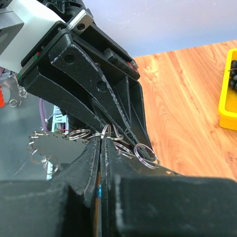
Find out if point (2, 63) is farther than 2 inches from the camera

Yes

Which of the two, point (32, 33) or point (119, 167), is further from the camera?

Point (32, 33)

As seen in the photo, which lies farther from the camera: point (20, 59) or point (215, 98)?

Point (215, 98)

Has point (163, 19) got more than 10 inches of space between it and the camera?

Yes

i need the depth for point (221, 48)

27.7 inches

Taking depth into account, what's the distance between point (163, 19) and point (32, 33)?

25.1 inches

